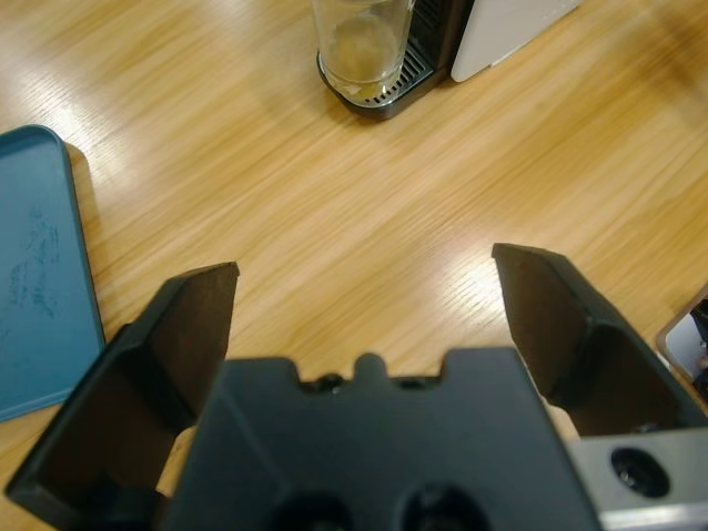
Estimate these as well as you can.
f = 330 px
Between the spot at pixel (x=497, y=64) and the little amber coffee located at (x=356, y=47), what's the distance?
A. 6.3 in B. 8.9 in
A.

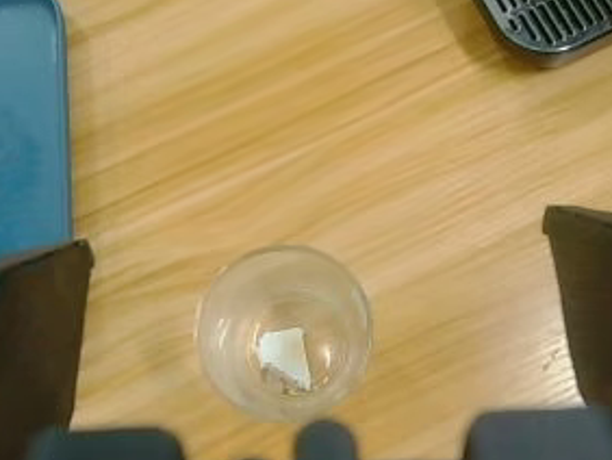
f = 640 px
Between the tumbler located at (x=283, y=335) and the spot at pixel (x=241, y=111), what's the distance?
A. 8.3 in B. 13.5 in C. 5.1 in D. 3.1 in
C.

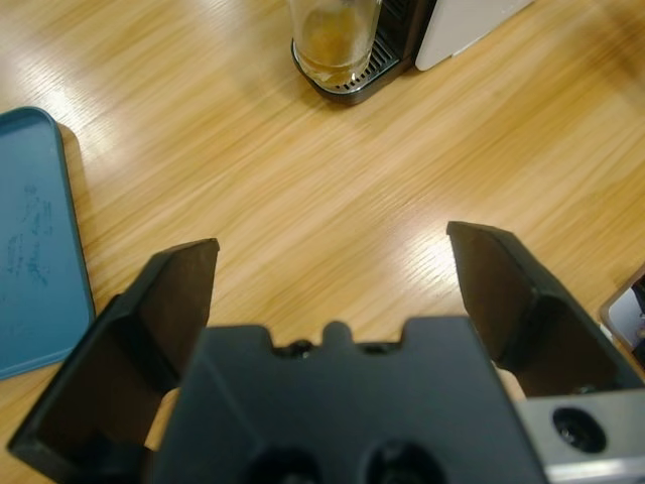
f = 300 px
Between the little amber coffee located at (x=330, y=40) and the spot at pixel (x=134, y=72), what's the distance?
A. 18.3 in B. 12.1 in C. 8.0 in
C.

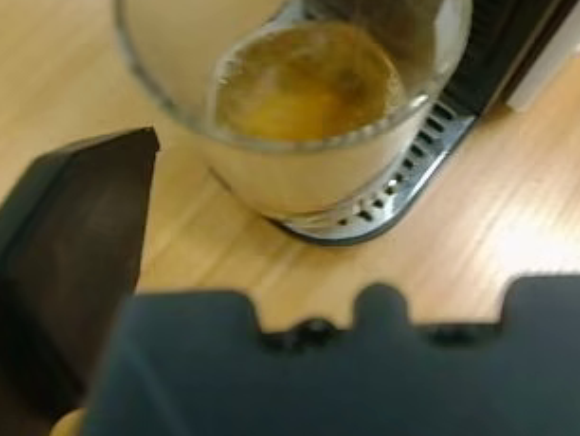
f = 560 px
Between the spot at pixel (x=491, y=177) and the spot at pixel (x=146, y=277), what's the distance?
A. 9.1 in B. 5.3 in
B.

